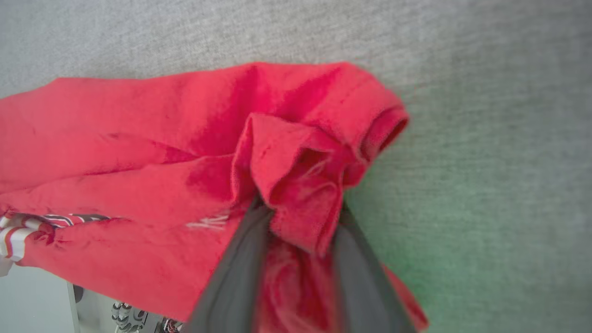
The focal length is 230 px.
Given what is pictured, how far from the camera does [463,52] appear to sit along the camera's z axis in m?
0.061

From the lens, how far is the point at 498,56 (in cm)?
5.9

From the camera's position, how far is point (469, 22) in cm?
6.0

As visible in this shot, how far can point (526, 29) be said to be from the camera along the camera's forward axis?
0.055 metres

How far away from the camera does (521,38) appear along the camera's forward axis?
56 mm

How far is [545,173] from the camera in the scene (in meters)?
0.059

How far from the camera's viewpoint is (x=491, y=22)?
0.191 feet

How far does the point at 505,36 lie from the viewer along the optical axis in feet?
0.188

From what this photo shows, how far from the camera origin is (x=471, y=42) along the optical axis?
0.060 metres
